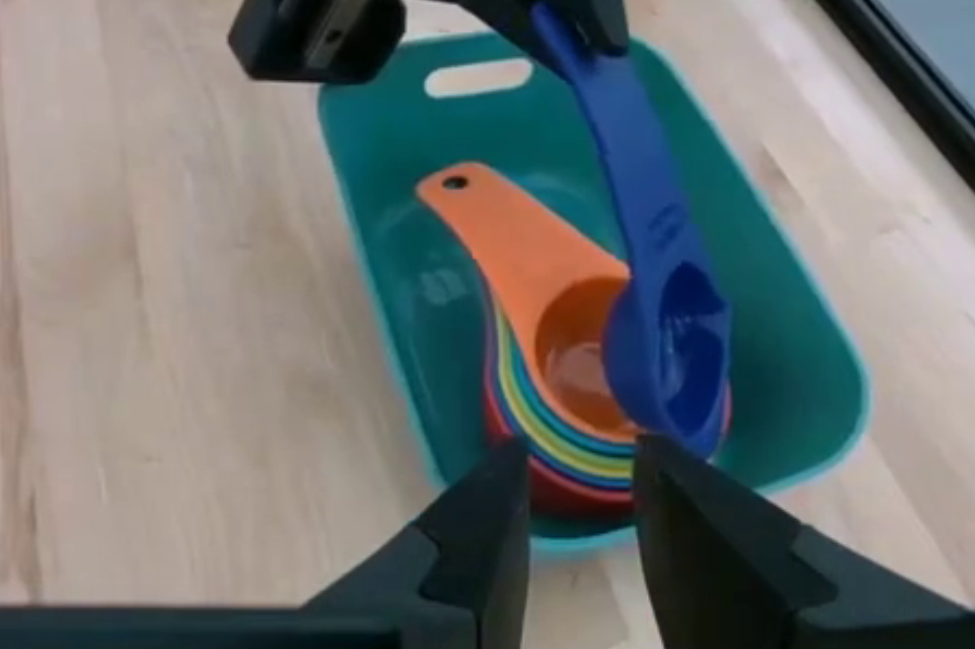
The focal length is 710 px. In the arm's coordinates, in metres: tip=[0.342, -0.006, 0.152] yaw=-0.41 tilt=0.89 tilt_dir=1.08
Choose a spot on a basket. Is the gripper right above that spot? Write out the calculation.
Basket: pixel (795, 338)
Going straight down, the gripper lands at: (496, 620)
Error right in the image: about 0.102 m
Error up in the image: about 0.088 m
Image right, in the arm's axes = (cos(yaw), sin(yaw)) = (cos(-0.41), sin(-0.41)) = (0.917, -0.399)
Image up, in the arm's axes = (-sin(yaw), cos(yaw)) = (0.399, 0.917)
Move = error right * image right + error up * image up = 0.102 * (0.917, -0.399) + 0.088 * (0.399, 0.917) = (0.129, 0.040) m
Target = tip + move = (0.342, -0.006) + (0.129, 0.040) = (0.471, 0.034) m
Length of the move = sqrt(0.129^2 + 0.040^2) = 0.135 m
Lined up (within 0.02 m)? 0.135 >= 0.02, so no
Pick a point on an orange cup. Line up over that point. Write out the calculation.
Orange cup: pixel (562, 338)
Going straight down, the gripper lands at: (496, 620)
Error right in the image: about 0.016 m
Error up in the image: about 0.078 m
Image right, in the arm's axes = (cos(yaw), sin(yaw)) = (cos(-0.41), sin(-0.41)) = (0.917, -0.399)
Image up, in the arm's axes = (-sin(yaw), cos(yaw)) = (0.399, 0.917)
Move = error right * image right + error up * image up = 0.016 * (0.917, -0.399) + 0.078 * (0.399, 0.917) = (0.046, 0.065) m
Target = tip + move = (0.342, -0.006) + (0.046, 0.065) = (0.388, 0.059) m
Length of the move = sqrt(0.046^2 + 0.065^2) = 0.080 m
Lined up before the move (within 0.02 m)? 0.080 >= 0.02, so no
